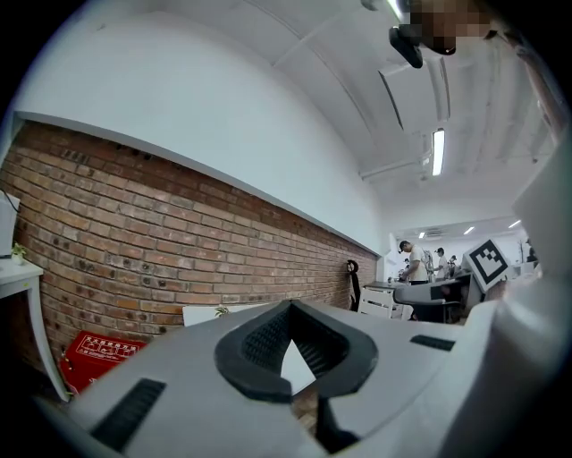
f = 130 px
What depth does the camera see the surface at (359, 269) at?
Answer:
2.09 m
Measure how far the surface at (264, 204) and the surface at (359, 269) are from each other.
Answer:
2.02 m
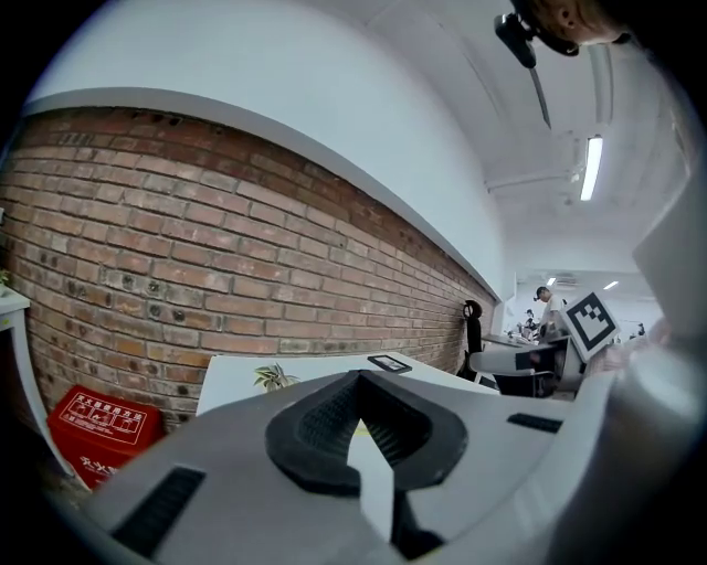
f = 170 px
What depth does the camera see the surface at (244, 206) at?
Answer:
0.42 m
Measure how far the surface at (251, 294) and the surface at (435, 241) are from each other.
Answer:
0.99 m
